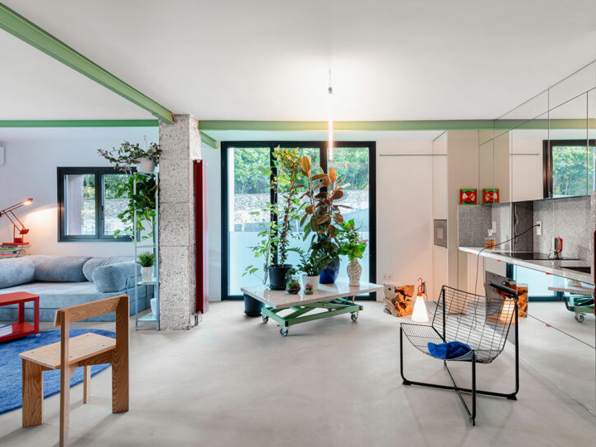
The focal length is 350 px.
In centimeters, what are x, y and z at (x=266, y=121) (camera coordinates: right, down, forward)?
(-43, -138, 471)

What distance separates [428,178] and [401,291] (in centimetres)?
197

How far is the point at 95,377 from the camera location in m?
3.09

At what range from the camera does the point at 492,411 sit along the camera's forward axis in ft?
8.00

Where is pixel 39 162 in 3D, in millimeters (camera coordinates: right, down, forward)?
(-4283, -1007, 5805)

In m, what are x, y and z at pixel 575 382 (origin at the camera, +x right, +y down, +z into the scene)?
(2.07, 1.19, 2.59)

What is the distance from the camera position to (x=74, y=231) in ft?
19.2

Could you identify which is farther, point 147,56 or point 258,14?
point 147,56

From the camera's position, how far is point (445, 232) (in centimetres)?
504

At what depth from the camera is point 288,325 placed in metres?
3.99

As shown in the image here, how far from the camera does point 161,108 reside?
400cm

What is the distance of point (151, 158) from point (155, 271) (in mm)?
1400

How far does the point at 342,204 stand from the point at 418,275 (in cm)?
168

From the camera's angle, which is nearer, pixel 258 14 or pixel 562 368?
pixel 258 14

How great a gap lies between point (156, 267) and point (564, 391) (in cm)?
422

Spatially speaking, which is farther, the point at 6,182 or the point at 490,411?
the point at 6,182

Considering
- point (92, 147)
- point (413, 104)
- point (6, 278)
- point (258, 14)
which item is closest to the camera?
point (258, 14)

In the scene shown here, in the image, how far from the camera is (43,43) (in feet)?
7.95

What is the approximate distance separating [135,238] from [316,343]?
7.96 feet

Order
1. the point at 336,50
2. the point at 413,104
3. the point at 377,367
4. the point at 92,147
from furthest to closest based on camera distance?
1. the point at 92,147
2. the point at 413,104
3. the point at 377,367
4. the point at 336,50

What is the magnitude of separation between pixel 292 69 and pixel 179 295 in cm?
291

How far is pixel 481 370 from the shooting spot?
313 cm

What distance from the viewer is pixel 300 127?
4.69 m
